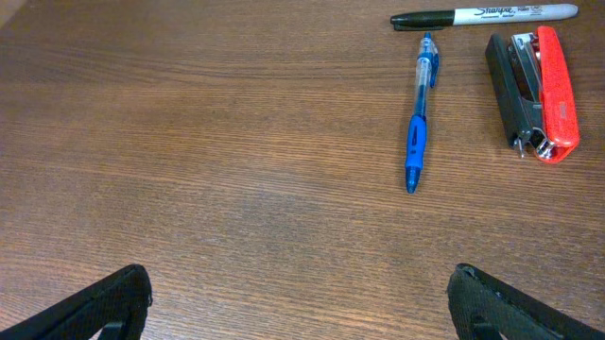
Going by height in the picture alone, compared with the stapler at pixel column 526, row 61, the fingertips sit lower.
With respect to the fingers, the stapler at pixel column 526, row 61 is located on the right.
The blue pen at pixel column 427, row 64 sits 0.20 metres from the gripper's fingertips.
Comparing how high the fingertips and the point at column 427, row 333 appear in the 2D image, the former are higher.
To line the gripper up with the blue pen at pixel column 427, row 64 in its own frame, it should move 0.09 metres right and 0.04 metres up.
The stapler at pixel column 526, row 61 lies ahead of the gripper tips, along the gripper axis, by 0.15 metres.
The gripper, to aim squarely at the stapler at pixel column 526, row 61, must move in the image up.
